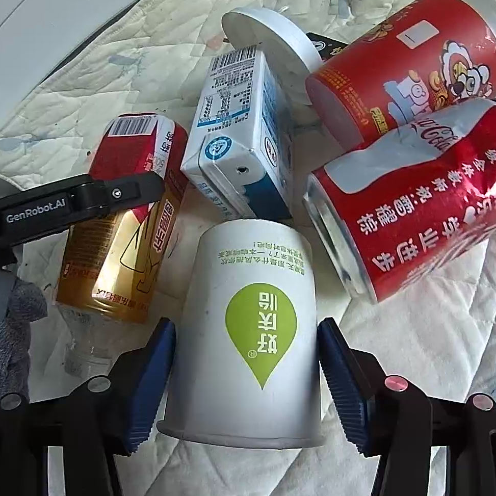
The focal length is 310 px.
Query: If you flipped this picture across its vertical axis, on which side of the can at (439,199) would the cup at (245,337) be: right or left?
Result: Right
Query: A graduated filter darkens the photo progressively toward its top edge. Which of the can at (439,199) or the cup at (245,337) gets darkened more?
Result: The can
Query: Taking error as where the robot ended minus where it should be, in image x increasing rightward: if it should be at the cup at (245,337) but ended at the can at (439,199), is the error negative or positive?
Result: Positive
